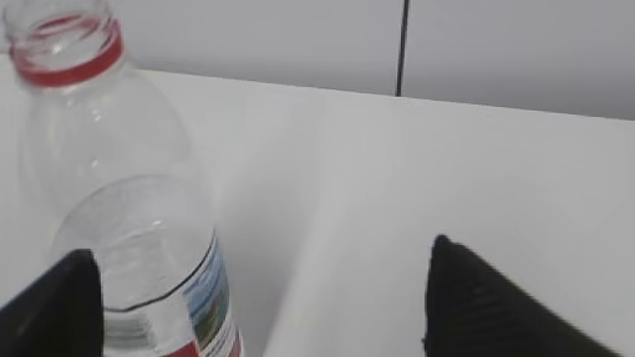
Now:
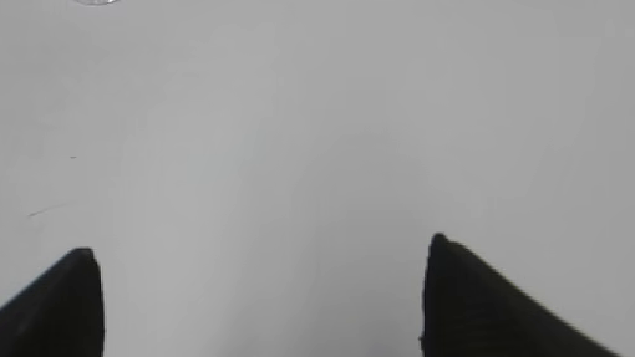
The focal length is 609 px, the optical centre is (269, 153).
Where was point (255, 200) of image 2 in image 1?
out of view
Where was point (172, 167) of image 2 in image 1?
out of view
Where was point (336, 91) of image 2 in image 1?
out of view
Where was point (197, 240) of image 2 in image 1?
out of view
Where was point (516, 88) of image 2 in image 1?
out of view
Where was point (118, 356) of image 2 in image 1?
out of view
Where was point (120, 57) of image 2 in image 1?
out of view
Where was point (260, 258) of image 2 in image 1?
out of view
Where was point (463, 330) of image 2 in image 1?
on the gripper
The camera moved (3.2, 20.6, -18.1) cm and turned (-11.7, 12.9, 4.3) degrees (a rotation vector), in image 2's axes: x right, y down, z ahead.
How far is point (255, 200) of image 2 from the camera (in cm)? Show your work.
Same point in image 1: out of view, so can't triangulate
Estimated depth ≈ 38.7 cm
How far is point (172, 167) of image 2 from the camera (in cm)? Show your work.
Same point in image 1: out of view, so can't triangulate
Estimated depth ≈ 40.0 cm
